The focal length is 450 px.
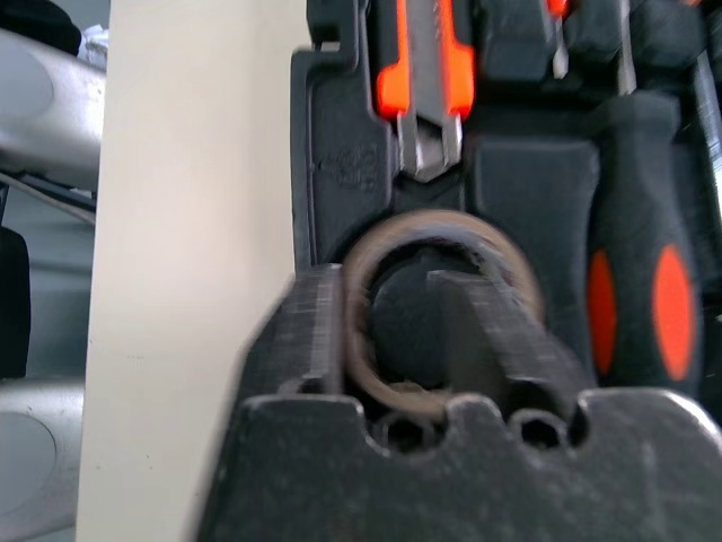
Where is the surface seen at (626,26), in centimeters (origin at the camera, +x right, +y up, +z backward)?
(7.9, 7.1, -13.1)

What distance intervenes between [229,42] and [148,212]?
63 millimetres

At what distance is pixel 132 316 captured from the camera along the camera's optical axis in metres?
0.129

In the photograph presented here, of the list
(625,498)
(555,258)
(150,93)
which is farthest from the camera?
(150,93)

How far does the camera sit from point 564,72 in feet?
0.437

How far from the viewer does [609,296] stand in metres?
0.116

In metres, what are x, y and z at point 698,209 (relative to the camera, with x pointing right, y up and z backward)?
(0.098, 0.017, -0.128)

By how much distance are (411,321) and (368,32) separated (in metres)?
0.086

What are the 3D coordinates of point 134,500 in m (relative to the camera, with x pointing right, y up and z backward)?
(-0.059, -0.062, -0.119)

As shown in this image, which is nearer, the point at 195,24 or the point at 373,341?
the point at 373,341

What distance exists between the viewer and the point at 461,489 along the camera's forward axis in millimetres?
49

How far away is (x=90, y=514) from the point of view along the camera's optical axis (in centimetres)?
11.8

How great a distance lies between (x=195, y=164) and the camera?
139 millimetres

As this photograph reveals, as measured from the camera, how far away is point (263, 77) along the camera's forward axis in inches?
5.73

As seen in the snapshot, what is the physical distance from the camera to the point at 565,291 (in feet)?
0.372

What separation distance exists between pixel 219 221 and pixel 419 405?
0.255 ft

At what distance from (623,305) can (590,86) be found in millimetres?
67

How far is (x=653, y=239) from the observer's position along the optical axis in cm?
11.5

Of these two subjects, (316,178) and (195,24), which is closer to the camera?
(316,178)

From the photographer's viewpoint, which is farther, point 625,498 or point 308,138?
point 308,138

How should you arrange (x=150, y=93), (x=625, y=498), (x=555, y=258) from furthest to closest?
1. (x=150, y=93)
2. (x=555, y=258)
3. (x=625, y=498)

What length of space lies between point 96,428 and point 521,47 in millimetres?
162

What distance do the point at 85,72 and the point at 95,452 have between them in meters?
0.289
